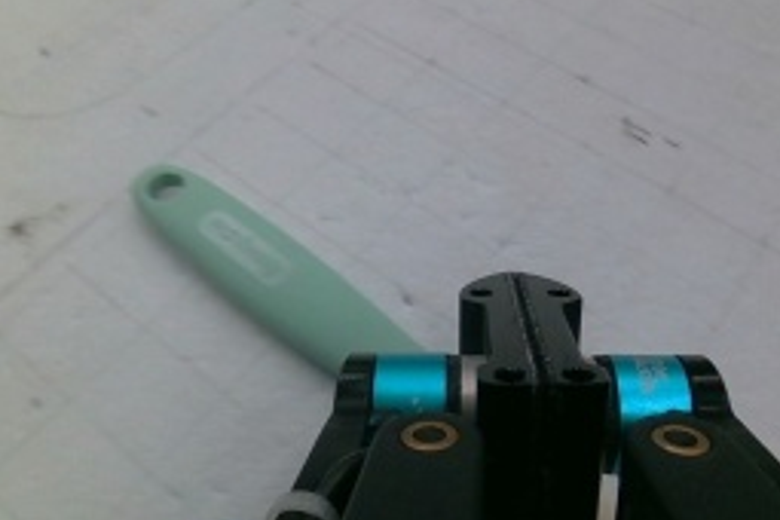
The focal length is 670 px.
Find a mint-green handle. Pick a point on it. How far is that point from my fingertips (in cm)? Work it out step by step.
Where the fingertips would meet: at (506, 343), depth ≈ 11.4 cm
Mint-green handle: at (267, 273), depth ≈ 14.0 cm
Forward = object depth - fingertip depth = 14.0 - 11.4 = 2.6 cm
Right of the fingertips ≈ -4.8 cm
Down from the fingertips ≈ -1.3 cm
Straight-line distance = √(forward² + right² + down²) = √(2.6² + (-4.8)² + (-1.3)²) = 5.6 cm
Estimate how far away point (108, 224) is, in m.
0.149
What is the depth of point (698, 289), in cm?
14.5
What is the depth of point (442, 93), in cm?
17.1
